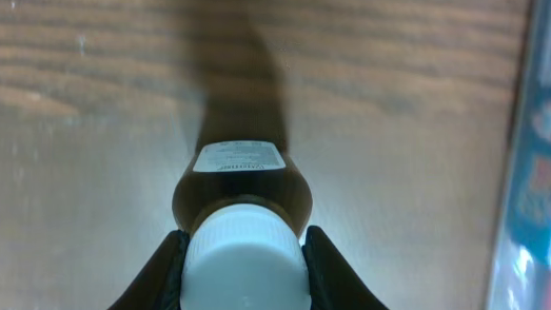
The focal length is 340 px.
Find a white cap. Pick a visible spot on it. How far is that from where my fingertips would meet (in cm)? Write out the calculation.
Where the fingertips would meet: at (232, 247), depth ≈ 9.5 cm
White cap: at (246, 271), depth ≈ 7.3 cm
Ahead = object depth − fingertip depth = 7.3 − 9.5 = -2.2 cm
Right of the fingertips ≈ 0.3 cm
Down from the fingertips ≈ -0.3 cm
Total distance = √(ahead² + right² + down²) = √((-2.2)² + 0.3² + (-0.3)²) = 2.2 cm
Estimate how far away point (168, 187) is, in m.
0.190
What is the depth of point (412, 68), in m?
0.176
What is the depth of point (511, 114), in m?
0.180
